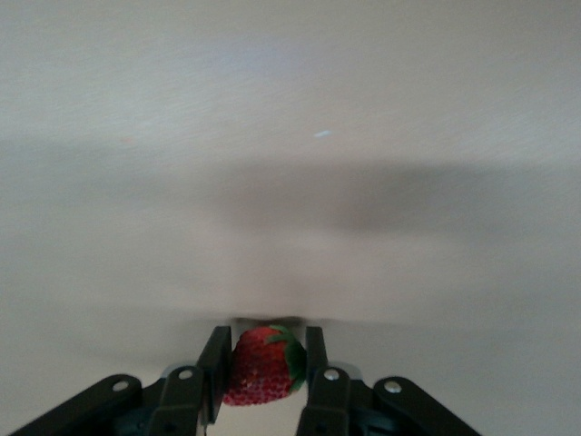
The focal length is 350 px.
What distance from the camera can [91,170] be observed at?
15.1cm

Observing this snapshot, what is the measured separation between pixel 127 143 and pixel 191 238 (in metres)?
0.048

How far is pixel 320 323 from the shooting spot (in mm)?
161

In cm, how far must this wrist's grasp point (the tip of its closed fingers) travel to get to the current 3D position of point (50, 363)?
10.9

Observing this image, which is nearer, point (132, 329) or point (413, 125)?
point (413, 125)

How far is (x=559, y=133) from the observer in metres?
0.141

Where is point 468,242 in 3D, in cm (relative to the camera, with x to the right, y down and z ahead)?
(7.6, 1.0, 15.1)

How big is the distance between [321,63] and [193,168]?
0.223ft

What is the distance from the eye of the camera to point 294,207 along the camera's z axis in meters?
0.151

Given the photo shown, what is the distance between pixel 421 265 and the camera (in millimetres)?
154

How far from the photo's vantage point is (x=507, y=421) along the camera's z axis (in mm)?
168

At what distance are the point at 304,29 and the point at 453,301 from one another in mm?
131

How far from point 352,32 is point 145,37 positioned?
0.082 metres

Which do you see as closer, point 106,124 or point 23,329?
point 106,124

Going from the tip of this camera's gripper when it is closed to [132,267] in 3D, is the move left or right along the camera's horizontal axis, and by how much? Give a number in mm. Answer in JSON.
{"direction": "left", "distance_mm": 62}

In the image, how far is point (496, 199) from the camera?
0.147 metres

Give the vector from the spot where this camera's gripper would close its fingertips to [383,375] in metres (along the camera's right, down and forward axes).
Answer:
(0.054, 0.014, 0.001)

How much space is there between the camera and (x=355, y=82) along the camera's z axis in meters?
0.140

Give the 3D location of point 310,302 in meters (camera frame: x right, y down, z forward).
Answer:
(0.008, 0.038, 0.159)

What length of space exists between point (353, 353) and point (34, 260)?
154 millimetres

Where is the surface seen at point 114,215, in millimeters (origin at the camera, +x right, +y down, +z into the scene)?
(-79, -2, 155)

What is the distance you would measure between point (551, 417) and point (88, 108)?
0.253m

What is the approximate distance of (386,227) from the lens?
0.496 ft

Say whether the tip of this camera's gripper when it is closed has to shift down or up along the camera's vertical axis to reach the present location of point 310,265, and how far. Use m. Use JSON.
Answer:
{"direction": "up", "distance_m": 0.039}
